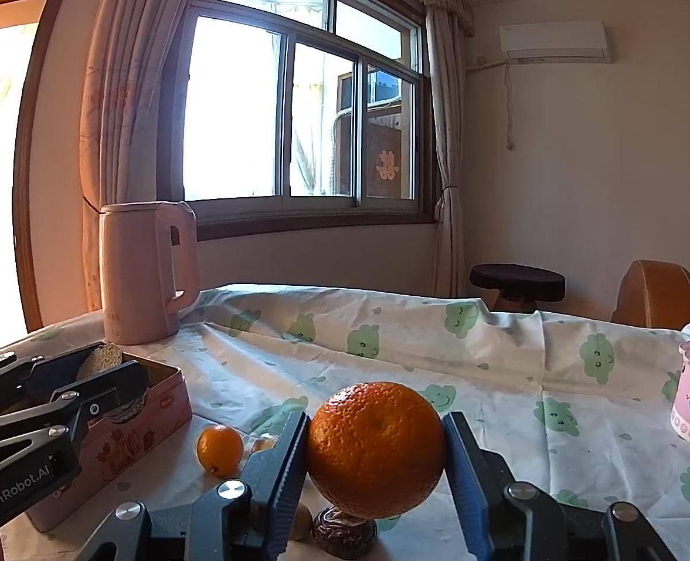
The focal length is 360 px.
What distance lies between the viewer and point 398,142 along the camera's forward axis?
2.270 metres

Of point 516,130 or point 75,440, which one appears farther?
point 516,130

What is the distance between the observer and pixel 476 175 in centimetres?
245.0

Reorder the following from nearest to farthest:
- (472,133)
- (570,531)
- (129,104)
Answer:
(570,531) → (129,104) → (472,133)

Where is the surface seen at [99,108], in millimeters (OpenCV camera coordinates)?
(-771, -564, 844)

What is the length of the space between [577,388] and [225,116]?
1.551 m

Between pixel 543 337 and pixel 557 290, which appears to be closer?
pixel 543 337

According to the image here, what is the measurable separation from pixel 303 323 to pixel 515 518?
0.437m

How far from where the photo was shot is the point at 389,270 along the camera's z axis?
2130 millimetres

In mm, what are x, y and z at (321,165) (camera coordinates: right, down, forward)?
(-128, -607, 1827)

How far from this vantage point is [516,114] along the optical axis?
216.3 cm

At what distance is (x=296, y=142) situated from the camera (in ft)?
5.484

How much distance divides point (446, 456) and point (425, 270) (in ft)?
7.734

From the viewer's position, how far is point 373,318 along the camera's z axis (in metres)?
0.458

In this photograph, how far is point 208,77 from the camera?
1.277 m

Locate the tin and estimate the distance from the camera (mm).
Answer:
[157,409], 263 mm

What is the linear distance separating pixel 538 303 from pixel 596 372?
2013 millimetres

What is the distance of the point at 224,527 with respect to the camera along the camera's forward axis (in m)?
0.057
